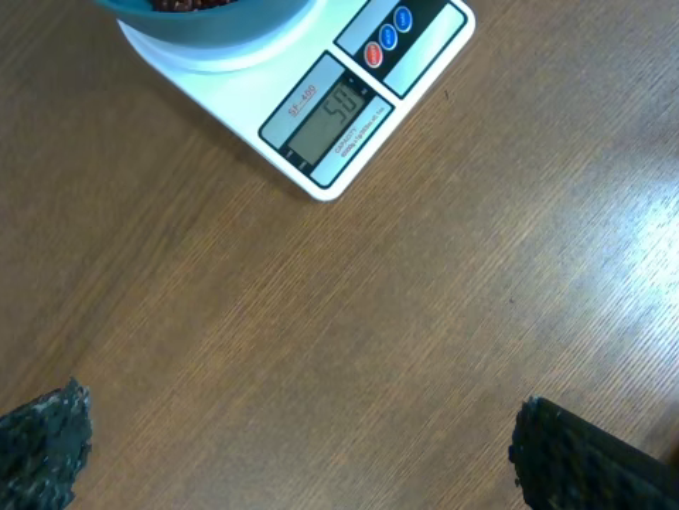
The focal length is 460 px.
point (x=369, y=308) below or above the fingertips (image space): above
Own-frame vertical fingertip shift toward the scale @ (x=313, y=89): up
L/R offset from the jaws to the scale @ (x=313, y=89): right: 3 mm
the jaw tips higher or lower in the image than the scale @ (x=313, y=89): lower
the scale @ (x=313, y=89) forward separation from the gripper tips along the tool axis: 228 mm
